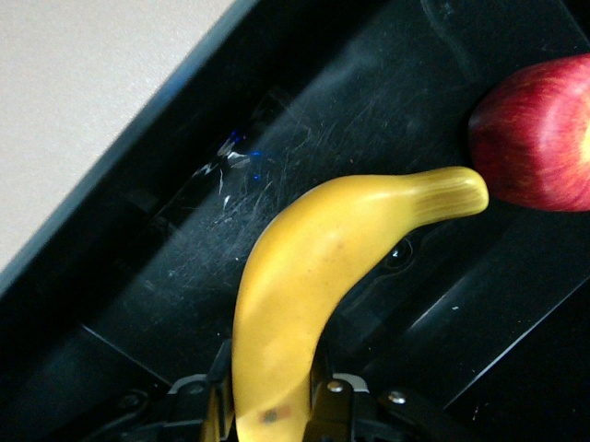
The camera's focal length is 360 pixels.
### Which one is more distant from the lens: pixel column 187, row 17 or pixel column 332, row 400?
pixel column 187, row 17

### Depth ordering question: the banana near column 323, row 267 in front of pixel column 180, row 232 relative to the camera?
Yes.

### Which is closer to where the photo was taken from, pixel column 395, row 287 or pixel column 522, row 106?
pixel column 522, row 106

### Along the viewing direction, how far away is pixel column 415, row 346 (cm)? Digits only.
22.2

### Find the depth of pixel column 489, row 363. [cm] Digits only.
23.0

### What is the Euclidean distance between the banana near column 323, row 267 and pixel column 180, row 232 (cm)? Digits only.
9.5

